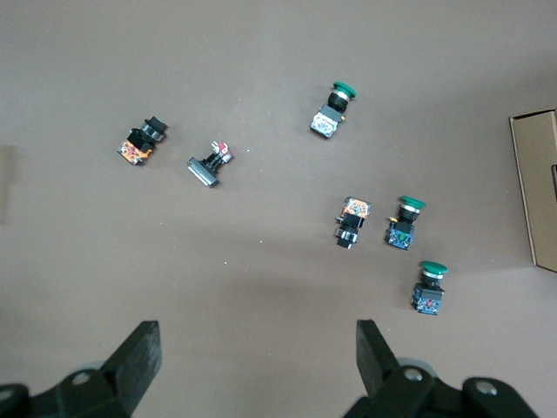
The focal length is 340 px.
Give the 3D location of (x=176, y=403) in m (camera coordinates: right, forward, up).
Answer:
(-0.177, 0.567, -0.328)

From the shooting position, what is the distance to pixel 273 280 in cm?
54.4

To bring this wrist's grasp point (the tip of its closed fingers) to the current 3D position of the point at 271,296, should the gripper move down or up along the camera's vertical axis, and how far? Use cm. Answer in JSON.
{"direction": "down", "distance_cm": 8.0}

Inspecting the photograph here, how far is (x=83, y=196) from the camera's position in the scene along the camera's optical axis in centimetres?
53.6

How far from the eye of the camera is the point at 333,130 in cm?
49.8

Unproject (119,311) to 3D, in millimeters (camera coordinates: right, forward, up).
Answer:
(-266, 553, -167)

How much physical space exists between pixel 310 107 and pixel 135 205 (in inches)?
12.45

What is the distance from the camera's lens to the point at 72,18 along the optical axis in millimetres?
512

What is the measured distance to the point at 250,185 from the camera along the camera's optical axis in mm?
531

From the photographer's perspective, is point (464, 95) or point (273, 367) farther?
point (273, 367)

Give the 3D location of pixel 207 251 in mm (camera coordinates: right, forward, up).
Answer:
(-117, 542, -66)

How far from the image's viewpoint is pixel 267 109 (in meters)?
0.520

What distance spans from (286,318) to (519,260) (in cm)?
38.5

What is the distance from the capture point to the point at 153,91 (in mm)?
520

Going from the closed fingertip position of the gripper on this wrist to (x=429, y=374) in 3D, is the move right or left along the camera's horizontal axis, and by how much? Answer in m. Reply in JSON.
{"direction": "right", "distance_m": 0.058}

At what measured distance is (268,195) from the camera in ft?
1.745

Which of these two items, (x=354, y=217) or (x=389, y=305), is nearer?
(x=354, y=217)

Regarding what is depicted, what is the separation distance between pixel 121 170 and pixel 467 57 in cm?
56.5

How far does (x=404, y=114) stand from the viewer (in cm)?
51.8

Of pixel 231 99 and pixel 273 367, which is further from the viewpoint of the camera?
pixel 273 367

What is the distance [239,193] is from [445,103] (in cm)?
34.7

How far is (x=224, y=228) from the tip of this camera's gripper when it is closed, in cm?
38.3

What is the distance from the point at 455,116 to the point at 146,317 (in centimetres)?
58.9

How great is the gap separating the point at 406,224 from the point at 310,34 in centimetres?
32.4

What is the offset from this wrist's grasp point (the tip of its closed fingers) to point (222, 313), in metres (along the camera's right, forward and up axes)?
(-0.085, 0.387, -0.108)
